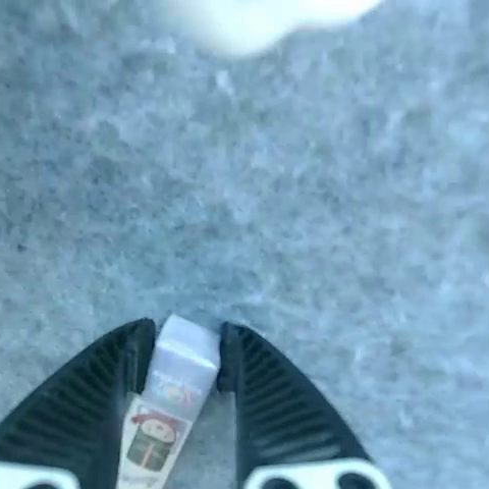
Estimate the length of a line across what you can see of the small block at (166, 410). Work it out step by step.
Physical size: about 1.6 cm
Edges: (135, 397), (195, 422)
Apparent size = sqrt((195 - 135)^2 + (422 - 397)^2) = 65 px
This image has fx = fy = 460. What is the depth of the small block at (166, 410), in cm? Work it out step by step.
Distance from the camera = focal length * physical size / apparent size = 460 * 1.6 / 65 = 11.3 cm
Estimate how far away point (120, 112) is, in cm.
12.1
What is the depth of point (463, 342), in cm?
11.3
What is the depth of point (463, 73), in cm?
10.0
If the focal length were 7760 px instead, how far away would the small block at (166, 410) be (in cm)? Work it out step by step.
Distance from the camera = focal length * physical size / apparent size = 7760 * 1.6 / 65 = 191.0 cm
